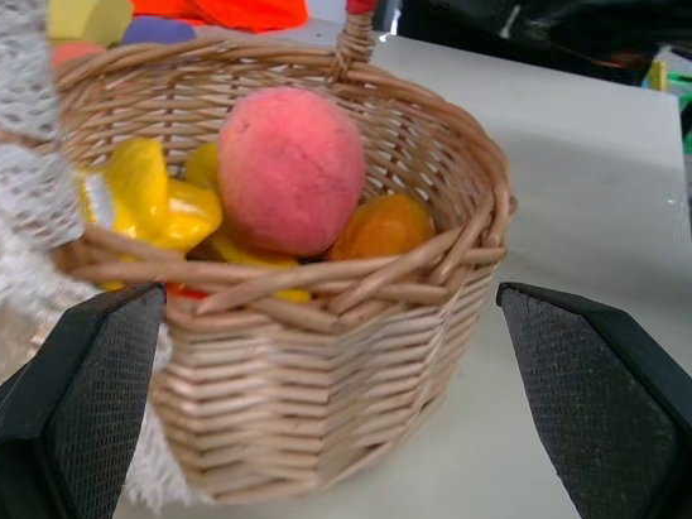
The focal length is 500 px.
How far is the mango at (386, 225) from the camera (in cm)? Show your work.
Physical size ≈ 4.0 cm
Edge pixels: (343, 230), (431, 220)
Apparent size = √((431 - 343)² + (230 - 220)²) = 89 px
Depth = focal length × physical size / apparent size = 500 × 4.0 / 89 = 22.5 cm
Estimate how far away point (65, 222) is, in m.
0.115
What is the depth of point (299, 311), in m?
0.118
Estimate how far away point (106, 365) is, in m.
0.074
